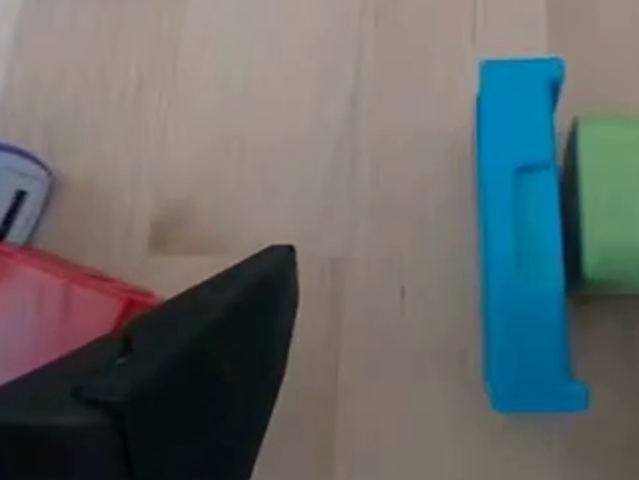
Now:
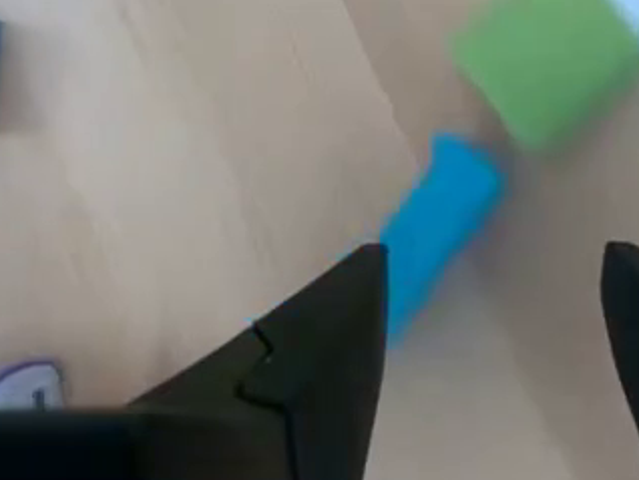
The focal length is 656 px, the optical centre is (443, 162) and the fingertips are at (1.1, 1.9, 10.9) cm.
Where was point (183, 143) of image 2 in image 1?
[317, 32]
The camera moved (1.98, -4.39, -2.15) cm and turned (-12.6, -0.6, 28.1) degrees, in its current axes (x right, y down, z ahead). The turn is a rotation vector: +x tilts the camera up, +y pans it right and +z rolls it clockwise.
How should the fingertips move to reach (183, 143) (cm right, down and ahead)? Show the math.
Match in image 1: (317, 32)
Lens distortion: small
Corrected for the turn = (317, 32) rotated by (12.6, 0.6, -28.1) degrees = (232, -41)
Shift in y = -41 - 143 = -184 px
Pixels from centre = -41 - 162 = -203 px
Depth = (focal length * move down - pixels from centre * move ahead) / shift = (656 * (-4.39) - (-203) * (-2.15)) / (-184) = (-2879.84 - 436.45) / (-184) = -3316.29 / (-184) = 18.0 cm
Right of the camera = (x - centre x) * depth / focal length = (183 - 443) * 18.0 / 656 = -7.1 cm
Down from the camera = (y - centre y) * depth / focal length = (143 - 162) * 18.0 / 656 = -0.5 cm
From the fingertips = (right, down, depth) - fingertips = (-7.1, -0.5, 18.0) - (1.1, 1.9, 10.9) = (-8.2, -2.4, 7.1) cm
Between the fingers? no
